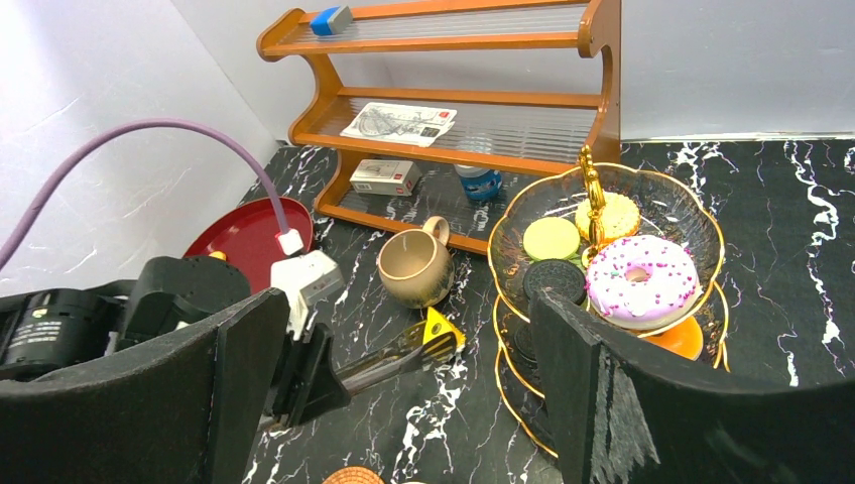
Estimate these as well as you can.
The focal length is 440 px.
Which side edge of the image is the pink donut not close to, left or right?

Left

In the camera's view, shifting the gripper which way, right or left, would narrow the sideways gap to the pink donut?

Right

